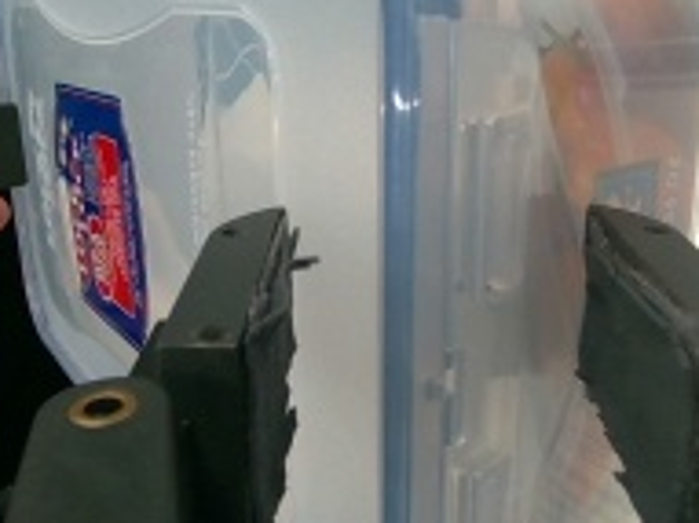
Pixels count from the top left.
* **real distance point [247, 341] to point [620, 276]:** 0.042 metres
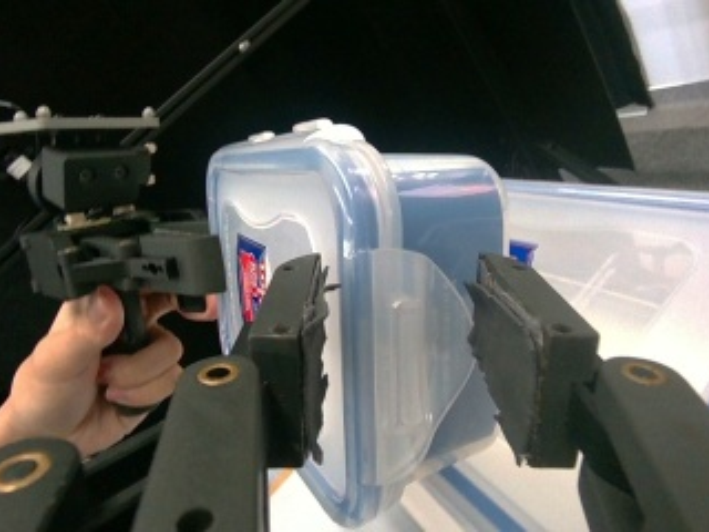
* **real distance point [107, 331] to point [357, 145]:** 0.172 metres
